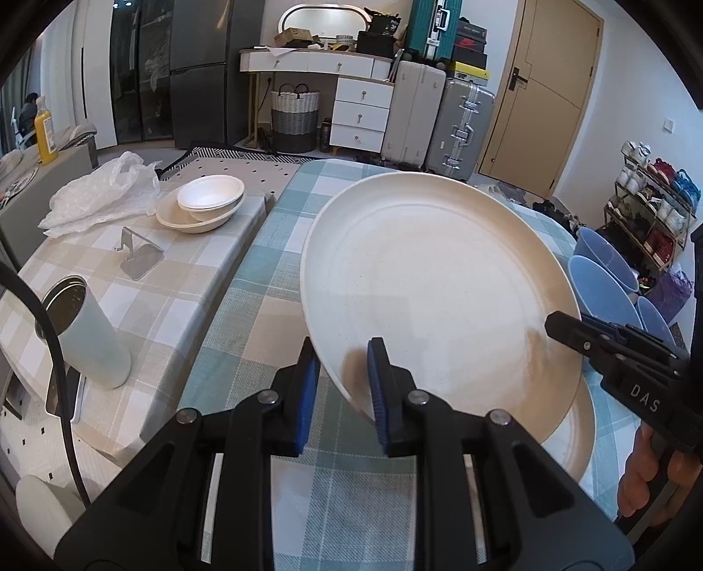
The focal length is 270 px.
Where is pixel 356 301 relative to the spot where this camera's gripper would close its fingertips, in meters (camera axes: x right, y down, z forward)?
(0.008, -0.018, 0.040)

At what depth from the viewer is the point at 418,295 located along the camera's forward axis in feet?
0.606

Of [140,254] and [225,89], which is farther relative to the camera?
[225,89]

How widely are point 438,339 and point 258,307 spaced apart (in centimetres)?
21.8

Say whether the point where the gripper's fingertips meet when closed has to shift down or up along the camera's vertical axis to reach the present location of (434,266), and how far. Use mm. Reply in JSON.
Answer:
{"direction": "up", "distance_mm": 41}

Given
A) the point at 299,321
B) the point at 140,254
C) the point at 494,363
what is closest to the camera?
the point at 494,363

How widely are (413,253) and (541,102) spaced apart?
326.8 centimetres

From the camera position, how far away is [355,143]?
2.072 meters

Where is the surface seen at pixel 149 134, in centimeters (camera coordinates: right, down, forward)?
(-210.4, -151.3, 203.4)

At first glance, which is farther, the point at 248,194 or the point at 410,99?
the point at 410,99

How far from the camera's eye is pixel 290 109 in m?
1.886

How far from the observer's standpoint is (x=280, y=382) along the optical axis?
0.297ft

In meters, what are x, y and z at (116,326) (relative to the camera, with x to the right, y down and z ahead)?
(-0.408, 0.093, 0.347)

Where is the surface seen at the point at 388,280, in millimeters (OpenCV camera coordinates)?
(31, 4, 186)

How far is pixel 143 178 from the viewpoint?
584 millimetres

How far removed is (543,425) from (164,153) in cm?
305.3

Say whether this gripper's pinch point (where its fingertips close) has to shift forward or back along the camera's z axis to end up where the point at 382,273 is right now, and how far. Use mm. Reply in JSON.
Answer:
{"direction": "forward", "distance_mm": 57}

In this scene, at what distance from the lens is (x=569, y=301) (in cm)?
16.8

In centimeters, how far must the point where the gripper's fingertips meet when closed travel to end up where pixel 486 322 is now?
11.7

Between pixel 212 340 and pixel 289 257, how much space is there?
16.4 centimetres

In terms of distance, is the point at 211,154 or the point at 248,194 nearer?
the point at 248,194

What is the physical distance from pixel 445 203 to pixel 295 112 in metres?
2.170

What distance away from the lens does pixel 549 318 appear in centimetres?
16.8

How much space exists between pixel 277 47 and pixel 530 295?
2373 mm

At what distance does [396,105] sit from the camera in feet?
5.864

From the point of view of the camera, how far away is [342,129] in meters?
1.998

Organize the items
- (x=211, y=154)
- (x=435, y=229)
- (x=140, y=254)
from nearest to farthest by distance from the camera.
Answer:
1. (x=435, y=229)
2. (x=140, y=254)
3. (x=211, y=154)
